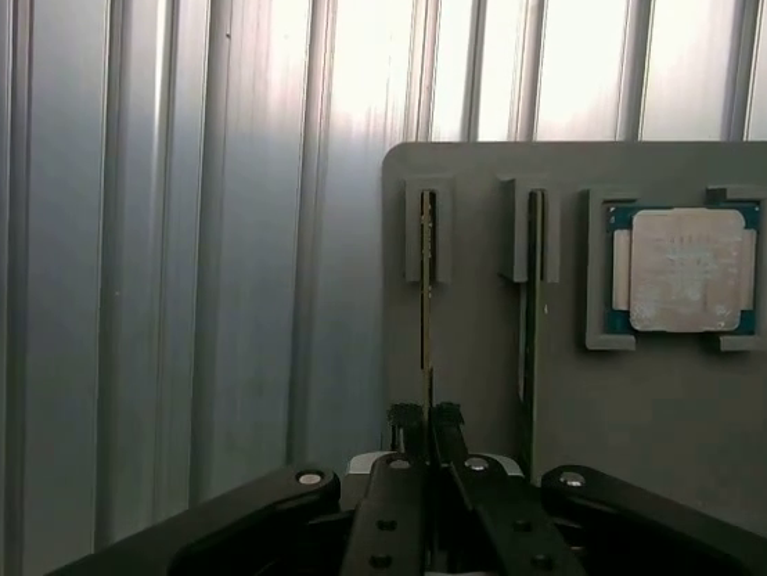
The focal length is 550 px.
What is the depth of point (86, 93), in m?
0.216
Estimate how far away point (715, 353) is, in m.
0.203
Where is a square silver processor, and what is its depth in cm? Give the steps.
Location: (688, 256)
Endpoints: (688, 331), (693, 208)
Span in pixels = sqrt((693 - 688)^2 + (331 - 208)^2) = 123 px
Physical span: about 4.3 cm
Depth = focal length * physical span / span in pixels = 550 * 4.3 / 123 = 19.2 cm
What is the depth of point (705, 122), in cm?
20.6
